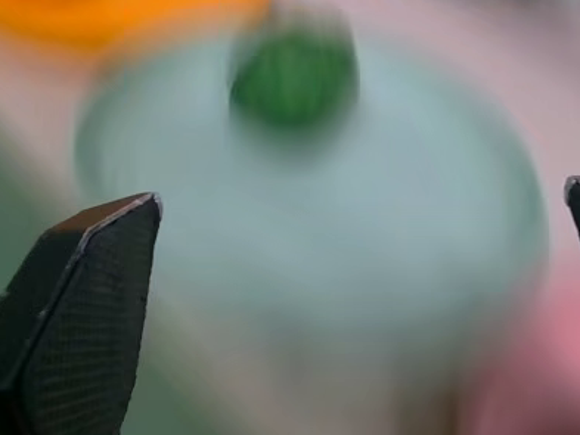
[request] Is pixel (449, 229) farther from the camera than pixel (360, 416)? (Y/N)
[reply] Y
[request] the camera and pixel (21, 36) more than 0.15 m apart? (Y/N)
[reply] Y
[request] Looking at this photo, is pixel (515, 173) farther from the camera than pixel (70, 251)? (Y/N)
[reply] Y
